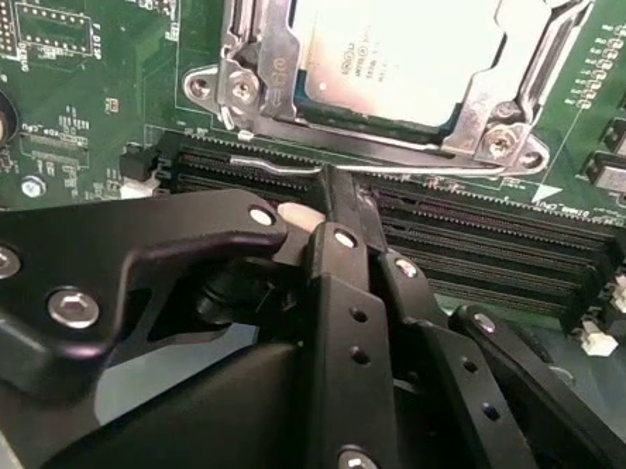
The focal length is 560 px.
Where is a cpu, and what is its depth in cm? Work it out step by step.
Position in the image: (408, 21)
Edges: (311, 6), (499, 44)
Apparent size = sqrt((499 - 311)^2 + (44 - 6)^2) = 192 px
Real size ≈ 4.6 cm
Distance from the camera = focal length * real size / apparent size = 560 * 4.6 / 192 = 13.4 cm
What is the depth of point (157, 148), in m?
0.159
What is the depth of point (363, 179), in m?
0.166
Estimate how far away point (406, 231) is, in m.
0.176
